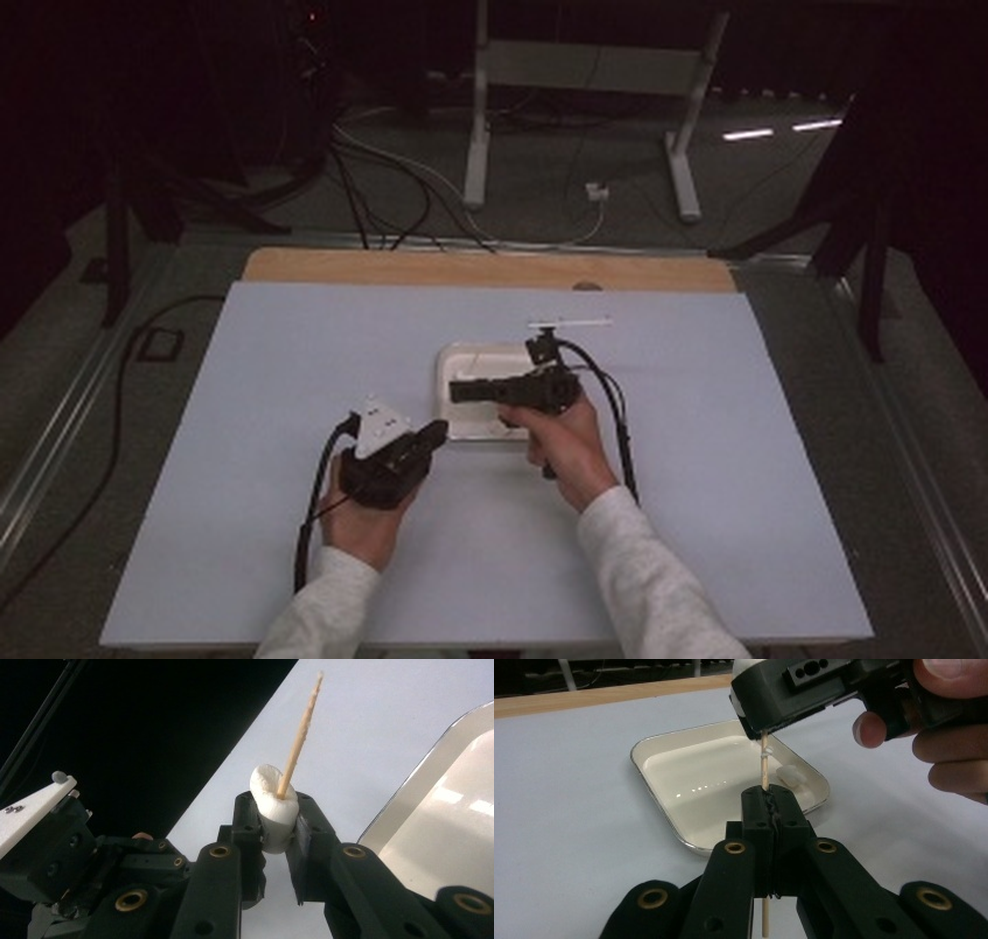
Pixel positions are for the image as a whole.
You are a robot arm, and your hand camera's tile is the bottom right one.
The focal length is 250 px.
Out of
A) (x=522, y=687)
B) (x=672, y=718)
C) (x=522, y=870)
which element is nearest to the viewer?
(x=522, y=870)

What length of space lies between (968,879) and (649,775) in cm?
29.0

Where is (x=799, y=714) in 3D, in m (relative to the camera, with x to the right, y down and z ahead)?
(0.025, -0.036, 0.109)

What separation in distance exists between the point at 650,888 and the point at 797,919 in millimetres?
134

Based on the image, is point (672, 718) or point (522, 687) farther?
point (522, 687)

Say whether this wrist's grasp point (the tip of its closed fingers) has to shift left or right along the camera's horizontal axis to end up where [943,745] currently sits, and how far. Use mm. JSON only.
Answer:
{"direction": "right", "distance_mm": 89}

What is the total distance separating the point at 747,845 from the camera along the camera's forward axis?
0.241ft

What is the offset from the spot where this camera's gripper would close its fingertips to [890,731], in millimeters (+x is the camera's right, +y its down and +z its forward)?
(68, -42, 17)

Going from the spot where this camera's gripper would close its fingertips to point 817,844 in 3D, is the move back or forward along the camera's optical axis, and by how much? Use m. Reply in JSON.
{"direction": "back", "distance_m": 0.039}

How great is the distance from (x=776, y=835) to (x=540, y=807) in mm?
211

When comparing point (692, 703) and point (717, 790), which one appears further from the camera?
point (692, 703)

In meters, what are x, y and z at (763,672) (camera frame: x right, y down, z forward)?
(0.008, -0.043, 0.086)

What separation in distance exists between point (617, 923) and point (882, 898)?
56mm

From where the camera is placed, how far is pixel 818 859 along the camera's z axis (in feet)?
0.22

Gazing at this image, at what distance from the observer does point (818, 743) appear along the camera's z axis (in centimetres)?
32.2

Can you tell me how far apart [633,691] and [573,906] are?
34.9cm

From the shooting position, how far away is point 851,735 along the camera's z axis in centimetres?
34.9

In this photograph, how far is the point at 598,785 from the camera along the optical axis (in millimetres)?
226

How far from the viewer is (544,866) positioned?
16.9 centimetres

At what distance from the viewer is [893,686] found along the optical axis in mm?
127

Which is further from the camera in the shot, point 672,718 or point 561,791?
point 672,718

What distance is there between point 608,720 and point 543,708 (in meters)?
0.12

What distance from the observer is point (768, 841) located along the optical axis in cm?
7.9

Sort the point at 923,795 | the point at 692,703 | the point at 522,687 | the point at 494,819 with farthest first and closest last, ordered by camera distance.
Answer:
the point at 522,687, the point at 692,703, the point at 923,795, the point at 494,819

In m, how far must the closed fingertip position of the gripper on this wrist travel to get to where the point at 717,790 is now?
0.13

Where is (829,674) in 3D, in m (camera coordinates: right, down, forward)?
(0.036, -0.051, 0.102)

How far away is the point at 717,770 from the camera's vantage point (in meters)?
0.26
